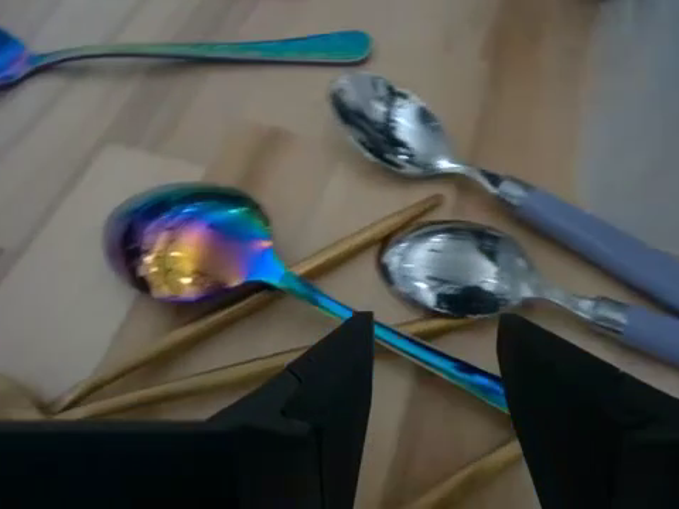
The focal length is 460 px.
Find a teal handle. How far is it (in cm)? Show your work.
Position in the image: (338, 47)
Opposite edges: (54, 51), (369, 47)
Apparent size = √((369 - 54)² + (51 - 47)²) = 315 px
Physical size ≈ 13.4 cm
Distance from the camera = focal length × physical size / apparent size = 460 × 13.4 / 315 = 19.6 cm
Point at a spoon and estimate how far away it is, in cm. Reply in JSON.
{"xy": [392, 126], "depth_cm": 17.1}
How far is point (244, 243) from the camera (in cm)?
14.2
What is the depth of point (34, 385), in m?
0.134
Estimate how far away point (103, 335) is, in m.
0.143
